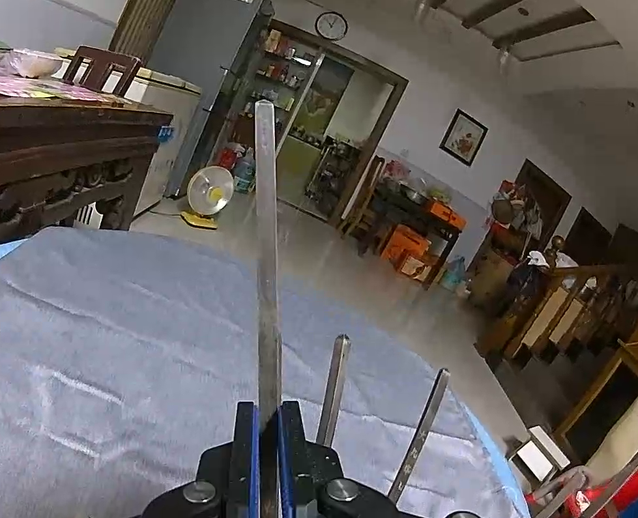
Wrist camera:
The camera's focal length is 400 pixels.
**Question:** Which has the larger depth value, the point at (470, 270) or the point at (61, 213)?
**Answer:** The point at (470, 270)

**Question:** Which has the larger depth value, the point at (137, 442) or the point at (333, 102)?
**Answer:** The point at (333, 102)

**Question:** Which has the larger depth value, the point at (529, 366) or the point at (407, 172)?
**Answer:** The point at (407, 172)

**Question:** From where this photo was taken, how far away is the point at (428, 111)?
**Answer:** About 4.45 meters

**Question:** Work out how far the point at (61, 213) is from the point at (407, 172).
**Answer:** About 4.36 meters

